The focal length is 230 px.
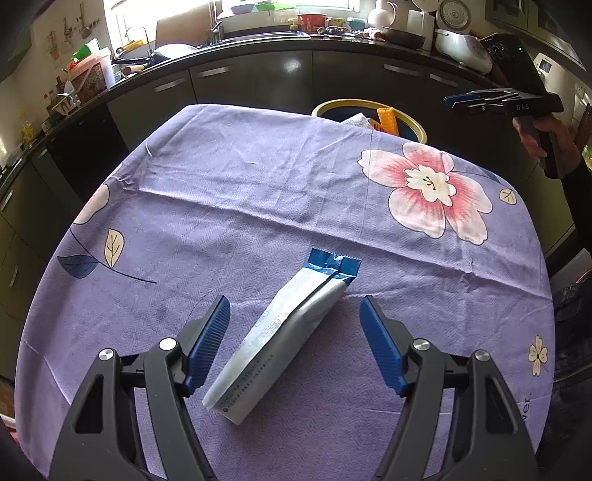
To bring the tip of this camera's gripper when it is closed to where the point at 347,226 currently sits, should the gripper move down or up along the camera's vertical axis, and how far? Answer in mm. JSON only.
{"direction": "up", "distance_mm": 48}

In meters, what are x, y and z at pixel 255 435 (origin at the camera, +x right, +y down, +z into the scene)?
(-0.023, 0.114, 0.098)

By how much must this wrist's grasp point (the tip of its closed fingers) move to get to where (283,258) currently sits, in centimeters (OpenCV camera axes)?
(-0.7, -2.4, 3.4)

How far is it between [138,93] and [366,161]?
85.2 centimetres

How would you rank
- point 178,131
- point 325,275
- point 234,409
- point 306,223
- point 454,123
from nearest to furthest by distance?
point 234,409 < point 325,275 < point 306,223 < point 178,131 < point 454,123

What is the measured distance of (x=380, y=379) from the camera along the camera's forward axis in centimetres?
11.5

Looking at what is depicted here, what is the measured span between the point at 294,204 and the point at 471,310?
6.81 inches

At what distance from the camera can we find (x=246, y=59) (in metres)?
0.524

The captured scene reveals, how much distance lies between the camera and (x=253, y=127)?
275 millimetres

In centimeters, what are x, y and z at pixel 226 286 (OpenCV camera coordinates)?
(-4.7, 3.1, 15.4)

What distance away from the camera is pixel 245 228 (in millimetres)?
181

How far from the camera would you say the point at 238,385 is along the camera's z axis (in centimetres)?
9.7

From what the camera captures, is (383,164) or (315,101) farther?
(315,101)

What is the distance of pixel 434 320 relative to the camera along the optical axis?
0.132 m

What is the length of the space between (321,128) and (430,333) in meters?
0.262

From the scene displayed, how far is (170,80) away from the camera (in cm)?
53.8

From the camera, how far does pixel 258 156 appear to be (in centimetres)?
23.7

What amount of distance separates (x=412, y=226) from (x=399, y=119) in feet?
1.247

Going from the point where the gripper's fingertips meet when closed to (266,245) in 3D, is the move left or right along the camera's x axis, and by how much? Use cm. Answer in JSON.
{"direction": "left", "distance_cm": 2.1}

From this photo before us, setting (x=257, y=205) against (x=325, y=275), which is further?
(x=257, y=205)

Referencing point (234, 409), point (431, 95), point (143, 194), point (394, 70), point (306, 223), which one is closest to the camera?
point (234, 409)

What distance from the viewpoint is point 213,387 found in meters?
0.095

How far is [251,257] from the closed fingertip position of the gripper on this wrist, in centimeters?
5.3

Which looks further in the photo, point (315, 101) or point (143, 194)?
point (315, 101)

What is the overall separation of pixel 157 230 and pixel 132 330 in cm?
9.5

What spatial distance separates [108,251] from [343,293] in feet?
0.735

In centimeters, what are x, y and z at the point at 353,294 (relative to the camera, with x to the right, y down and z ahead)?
(4.0, 3.5, 14.7)
